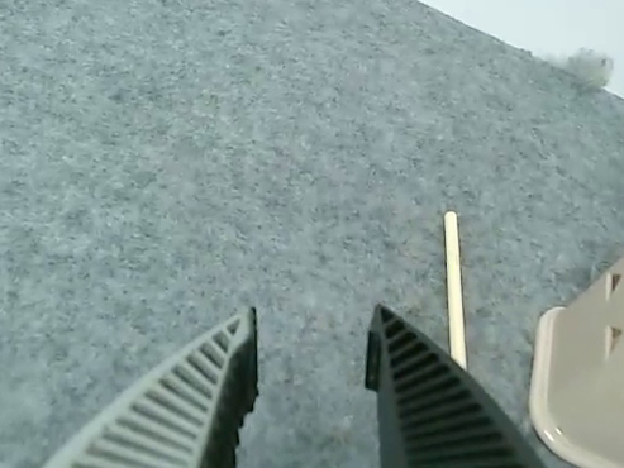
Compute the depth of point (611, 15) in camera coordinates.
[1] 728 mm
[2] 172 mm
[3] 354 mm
3
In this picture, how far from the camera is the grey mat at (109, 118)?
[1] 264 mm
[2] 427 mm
1
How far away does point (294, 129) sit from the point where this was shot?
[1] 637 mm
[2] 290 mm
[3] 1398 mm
2
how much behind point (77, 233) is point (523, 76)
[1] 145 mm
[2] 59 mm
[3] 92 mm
1
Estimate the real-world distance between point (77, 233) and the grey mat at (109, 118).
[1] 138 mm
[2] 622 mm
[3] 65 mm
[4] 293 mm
3
